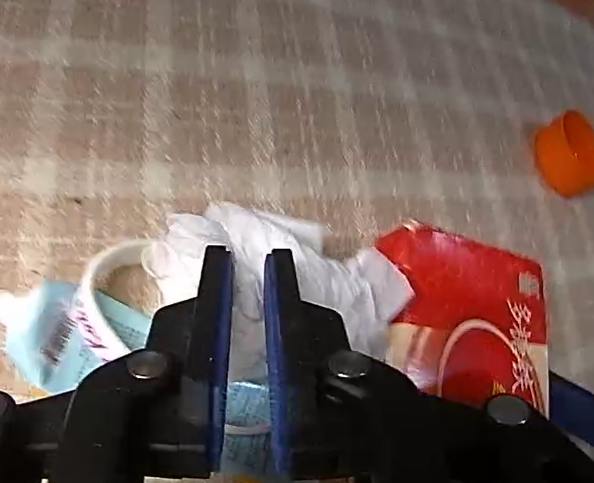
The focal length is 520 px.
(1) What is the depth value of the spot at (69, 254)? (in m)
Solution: 0.145 m
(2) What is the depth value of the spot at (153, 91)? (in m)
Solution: 0.174 m
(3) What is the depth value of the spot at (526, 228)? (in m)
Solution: 0.242 m
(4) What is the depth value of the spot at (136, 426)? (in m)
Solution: 0.073 m
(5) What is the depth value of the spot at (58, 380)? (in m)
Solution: 0.122 m
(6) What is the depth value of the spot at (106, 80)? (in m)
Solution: 0.167 m
